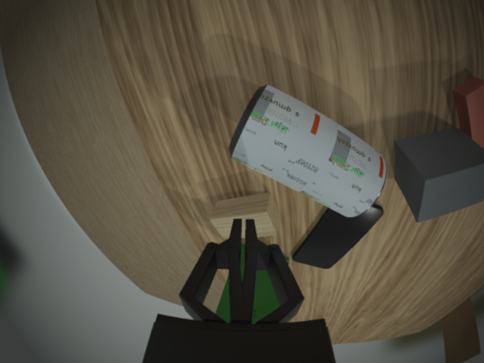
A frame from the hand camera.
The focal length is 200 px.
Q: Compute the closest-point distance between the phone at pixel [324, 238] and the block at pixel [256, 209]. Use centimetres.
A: roughly 4.9 cm
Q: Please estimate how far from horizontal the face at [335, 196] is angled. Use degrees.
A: roughly 10°
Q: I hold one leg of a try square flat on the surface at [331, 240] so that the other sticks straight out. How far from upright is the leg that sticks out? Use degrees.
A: roughly 0°
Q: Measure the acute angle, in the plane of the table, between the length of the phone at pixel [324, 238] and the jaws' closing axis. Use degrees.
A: roughly 78°
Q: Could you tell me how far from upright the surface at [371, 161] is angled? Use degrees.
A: roughly 32°
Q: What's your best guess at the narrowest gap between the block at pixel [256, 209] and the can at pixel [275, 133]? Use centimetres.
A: roughly 4.7 cm
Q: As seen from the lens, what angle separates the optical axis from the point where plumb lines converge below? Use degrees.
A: roughly 39°
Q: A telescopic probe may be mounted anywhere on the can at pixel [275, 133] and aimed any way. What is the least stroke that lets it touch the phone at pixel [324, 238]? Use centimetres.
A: roughly 1.6 cm
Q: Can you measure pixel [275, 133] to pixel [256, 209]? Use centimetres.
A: roughly 11.1 cm
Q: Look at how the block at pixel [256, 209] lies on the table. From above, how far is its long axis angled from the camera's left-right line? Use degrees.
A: roughly 24°
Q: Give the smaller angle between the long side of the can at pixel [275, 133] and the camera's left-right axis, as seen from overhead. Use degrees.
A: roughly 22°
